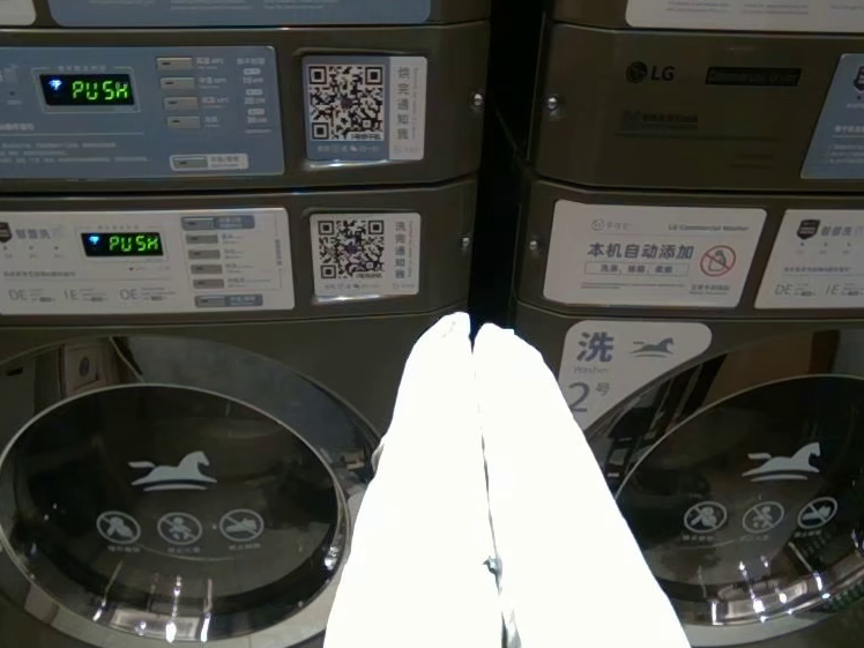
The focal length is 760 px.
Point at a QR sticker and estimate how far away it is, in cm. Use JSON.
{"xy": [348, 87], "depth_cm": 61.3}
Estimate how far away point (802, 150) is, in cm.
64.9
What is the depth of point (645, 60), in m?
0.61
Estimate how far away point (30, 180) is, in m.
0.64
